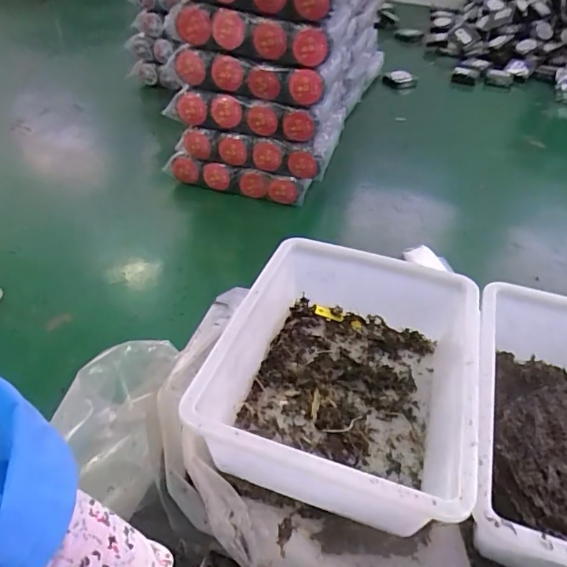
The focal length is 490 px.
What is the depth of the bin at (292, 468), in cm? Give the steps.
Opposite edges: (179, 403), (479, 403)
Real span ≈ 36.6 cm
Apparent span = 479 - 179 = 300 px
Depth = focal length · real span / apparent span = 490 · 36.6 / 300 = 59.8 cm
